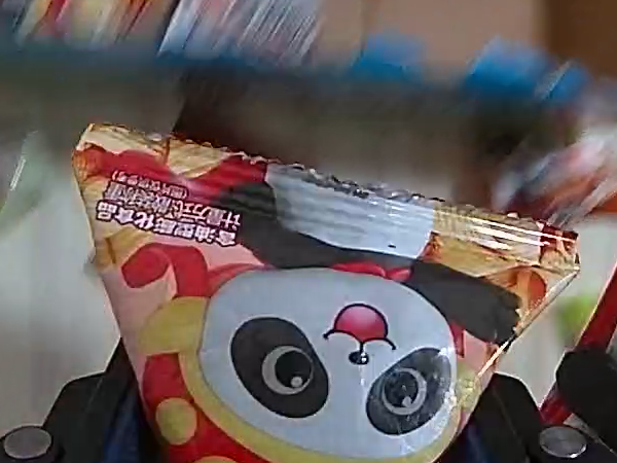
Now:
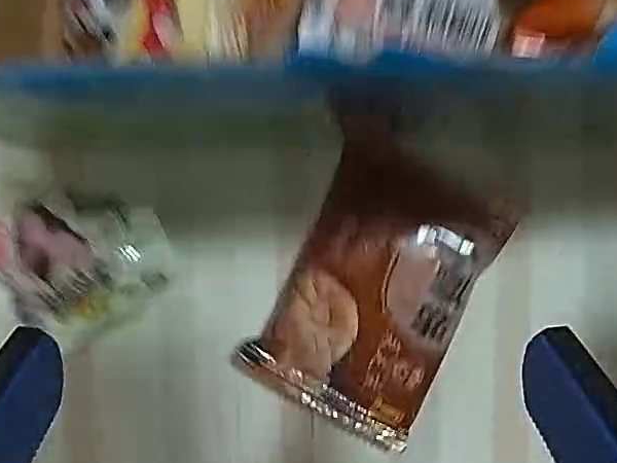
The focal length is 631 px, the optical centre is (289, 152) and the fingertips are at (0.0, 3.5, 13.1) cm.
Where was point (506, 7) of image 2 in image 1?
[324, 20]
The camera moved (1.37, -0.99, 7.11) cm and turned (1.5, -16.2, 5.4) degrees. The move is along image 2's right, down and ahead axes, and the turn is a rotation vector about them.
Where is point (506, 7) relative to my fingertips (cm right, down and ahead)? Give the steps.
In image 1: (324, 20)
Lens distortion: too large to triangulate
Estimated depth ~ 20.0 cm
Right of the camera ~ 7.3 cm
Down from the camera ~ -4.9 cm
From the fingertips = (right, down, depth) - fingertips = (7.3, -4.9, 20.0) - (0.0, 3.5, 13.1) = (7.3, -8.4, 6.9) cm
Between the fingers? no
